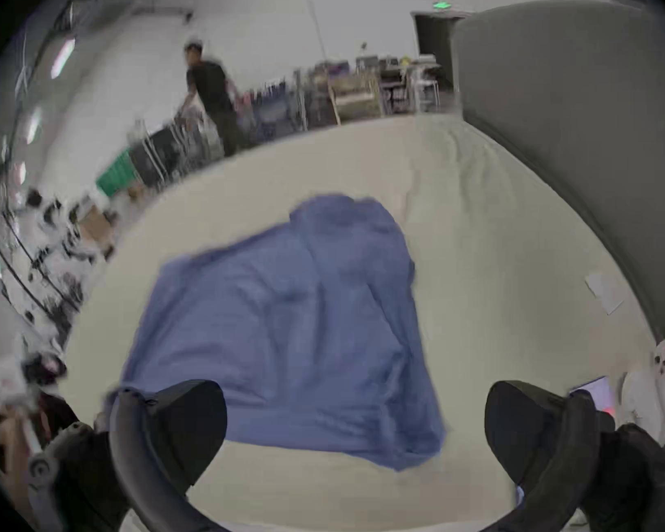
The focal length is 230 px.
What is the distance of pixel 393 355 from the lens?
28.2 centimetres

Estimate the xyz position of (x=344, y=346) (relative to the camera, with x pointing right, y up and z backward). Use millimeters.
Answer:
(16, -113, -313)

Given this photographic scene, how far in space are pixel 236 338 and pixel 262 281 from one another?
11.7cm

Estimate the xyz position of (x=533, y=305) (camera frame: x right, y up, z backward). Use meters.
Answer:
(0.297, -0.057, -0.254)

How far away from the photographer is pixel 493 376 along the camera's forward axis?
0.723ft

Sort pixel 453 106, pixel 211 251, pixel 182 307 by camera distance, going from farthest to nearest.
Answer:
pixel 453 106 > pixel 211 251 > pixel 182 307

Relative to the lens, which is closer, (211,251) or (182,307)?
(182,307)

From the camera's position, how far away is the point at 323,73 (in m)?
3.107

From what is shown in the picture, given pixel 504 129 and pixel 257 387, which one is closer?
pixel 257 387

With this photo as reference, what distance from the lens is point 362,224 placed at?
1.464 feet

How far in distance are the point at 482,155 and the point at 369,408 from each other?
76.1 centimetres

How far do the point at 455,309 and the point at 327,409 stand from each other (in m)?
0.225

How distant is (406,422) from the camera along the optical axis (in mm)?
224

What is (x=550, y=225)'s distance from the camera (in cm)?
33.4

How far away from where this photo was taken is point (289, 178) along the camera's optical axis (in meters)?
0.753

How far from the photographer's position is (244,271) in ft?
1.481

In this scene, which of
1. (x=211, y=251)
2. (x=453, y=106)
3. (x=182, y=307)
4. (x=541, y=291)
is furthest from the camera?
(x=453, y=106)

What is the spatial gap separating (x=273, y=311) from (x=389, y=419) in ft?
0.825

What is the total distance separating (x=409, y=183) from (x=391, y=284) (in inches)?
12.48

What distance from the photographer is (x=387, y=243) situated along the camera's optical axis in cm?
40.4

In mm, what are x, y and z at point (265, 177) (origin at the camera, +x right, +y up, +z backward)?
(-259, 336, -825)

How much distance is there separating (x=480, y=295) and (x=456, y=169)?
41.4cm

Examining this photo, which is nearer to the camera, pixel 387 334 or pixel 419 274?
pixel 387 334
